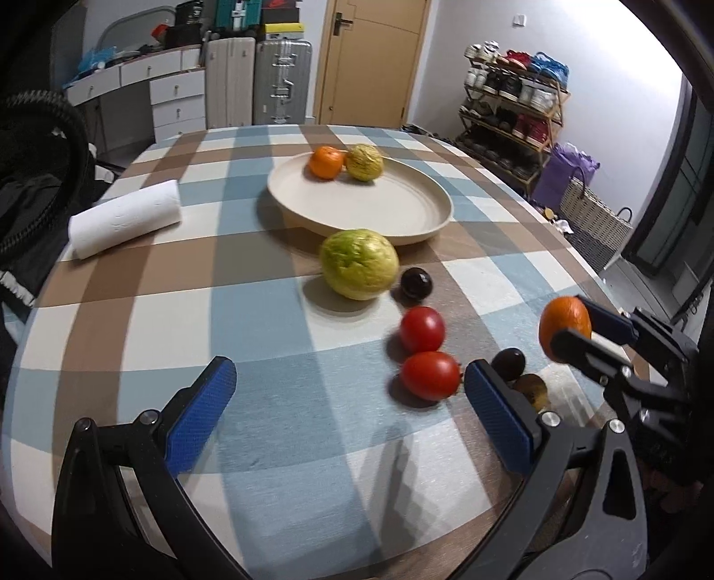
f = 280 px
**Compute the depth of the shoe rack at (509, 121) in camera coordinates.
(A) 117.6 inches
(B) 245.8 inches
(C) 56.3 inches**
C

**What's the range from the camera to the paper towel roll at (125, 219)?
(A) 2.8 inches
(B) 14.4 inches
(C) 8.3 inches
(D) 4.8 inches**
C

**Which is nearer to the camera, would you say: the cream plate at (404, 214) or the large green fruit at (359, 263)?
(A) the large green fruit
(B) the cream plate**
A

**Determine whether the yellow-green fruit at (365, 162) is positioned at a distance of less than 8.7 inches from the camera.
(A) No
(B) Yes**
A

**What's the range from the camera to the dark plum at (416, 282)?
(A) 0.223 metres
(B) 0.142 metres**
A

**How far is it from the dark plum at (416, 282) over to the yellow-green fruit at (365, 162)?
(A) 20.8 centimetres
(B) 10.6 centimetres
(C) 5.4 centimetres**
A

